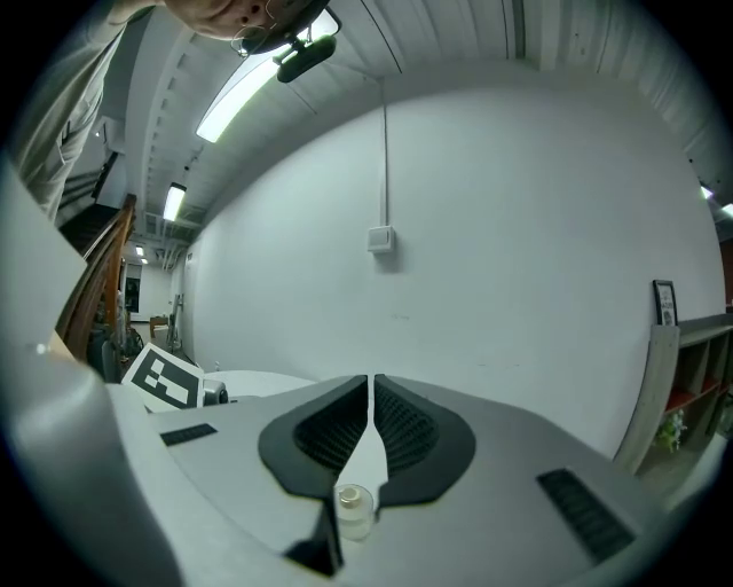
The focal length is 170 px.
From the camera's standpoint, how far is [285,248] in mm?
848

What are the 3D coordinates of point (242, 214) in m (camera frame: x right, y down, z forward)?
(-1.065, -0.643, 1.201)

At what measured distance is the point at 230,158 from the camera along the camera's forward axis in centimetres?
123.4

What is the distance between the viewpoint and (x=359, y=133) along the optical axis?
2.328 ft

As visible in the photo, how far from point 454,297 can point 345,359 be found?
44.6cm

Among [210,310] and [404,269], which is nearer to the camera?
[404,269]

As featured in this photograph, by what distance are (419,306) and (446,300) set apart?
82 millimetres

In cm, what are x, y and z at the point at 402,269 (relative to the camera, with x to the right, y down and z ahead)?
(11.2, -7.0, 56.3)

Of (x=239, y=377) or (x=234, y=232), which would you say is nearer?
(x=239, y=377)

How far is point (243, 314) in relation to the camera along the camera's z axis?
1020 mm

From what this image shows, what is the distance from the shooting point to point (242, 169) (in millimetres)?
1414

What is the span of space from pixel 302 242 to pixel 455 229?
2.169 ft

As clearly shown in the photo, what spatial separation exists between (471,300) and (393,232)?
1.084ft

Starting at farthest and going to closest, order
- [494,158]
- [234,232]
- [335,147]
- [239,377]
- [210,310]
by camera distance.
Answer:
[210,310] > [234,232] > [335,147] > [239,377] > [494,158]

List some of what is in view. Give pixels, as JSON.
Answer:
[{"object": "small clear jar", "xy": [355, 508]}]

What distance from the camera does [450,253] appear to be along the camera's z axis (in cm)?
49.6

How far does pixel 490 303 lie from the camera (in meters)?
0.433

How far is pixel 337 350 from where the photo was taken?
25.68 inches
